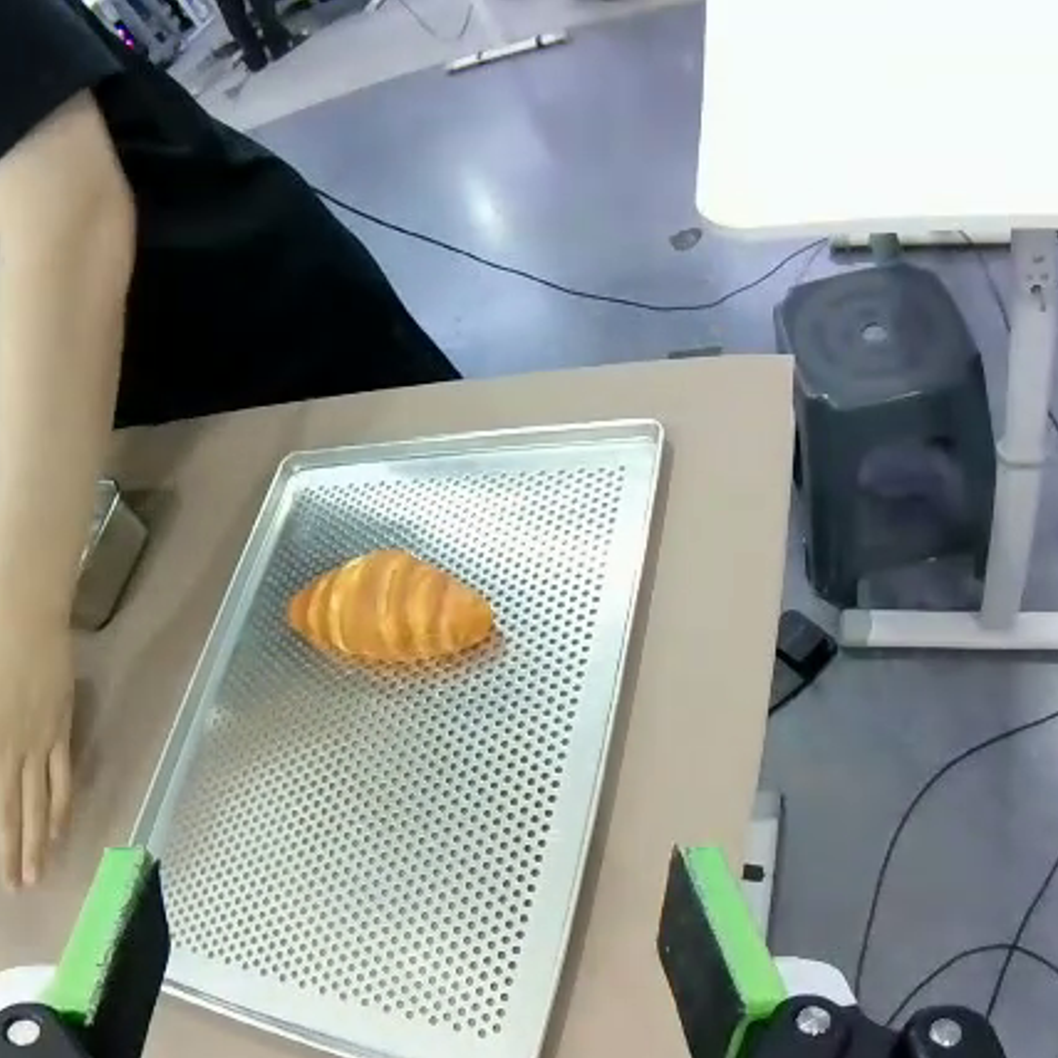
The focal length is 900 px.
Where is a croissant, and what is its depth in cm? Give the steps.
Pixel: (390, 605)
Edges: (392, 548), (392, 667)
Size in the image = 667 - 548 = 119 px
Physical size ≈ 7.2 cm
Distance = focal length × physical size / size in the image = 900 × 7.2 / 119 = 54.5 cm
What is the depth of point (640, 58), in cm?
252.5
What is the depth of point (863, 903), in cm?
111.2
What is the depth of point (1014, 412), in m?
0.807
